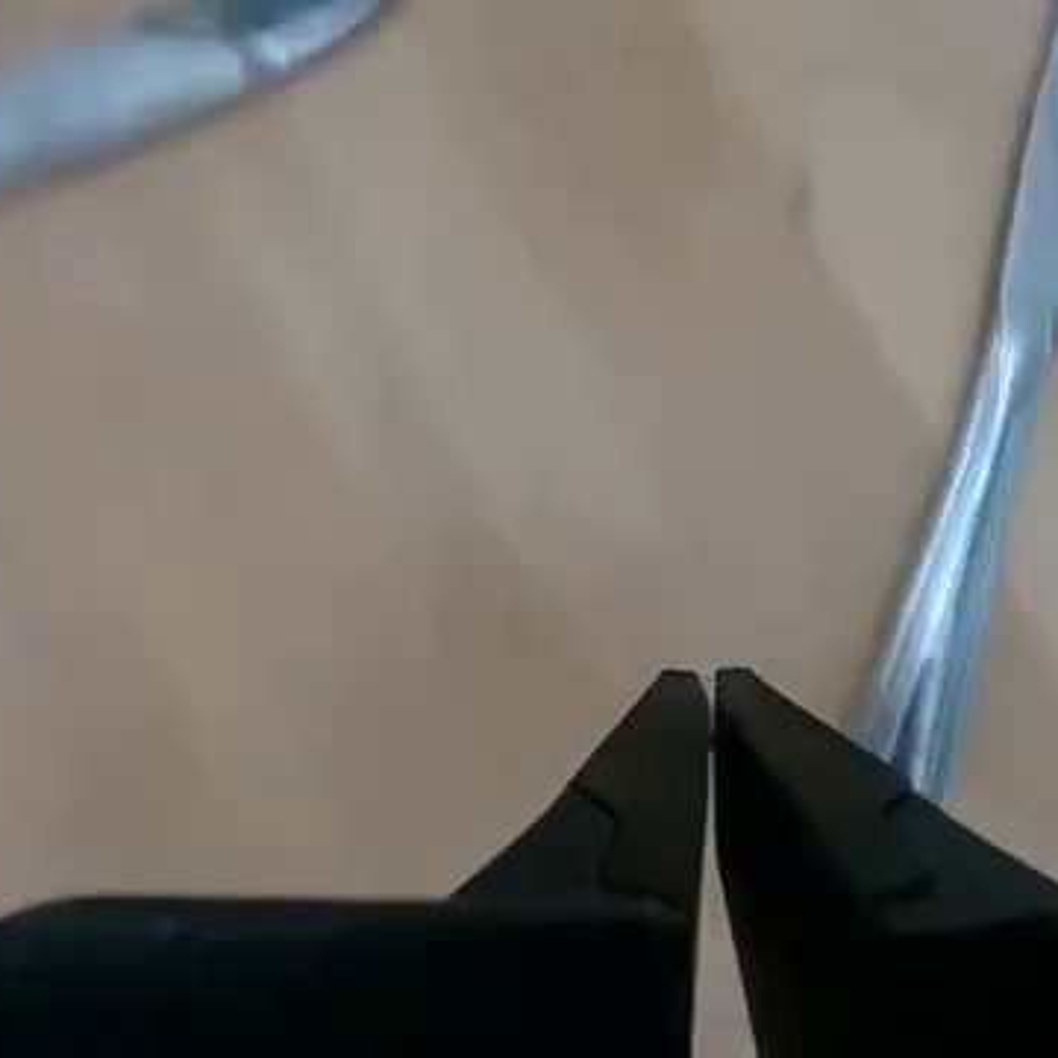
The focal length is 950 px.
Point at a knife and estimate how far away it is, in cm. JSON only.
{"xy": [89, 101], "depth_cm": 16.8}
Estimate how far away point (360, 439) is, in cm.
16.6
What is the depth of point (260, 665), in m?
0.163
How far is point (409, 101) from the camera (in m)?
0.171
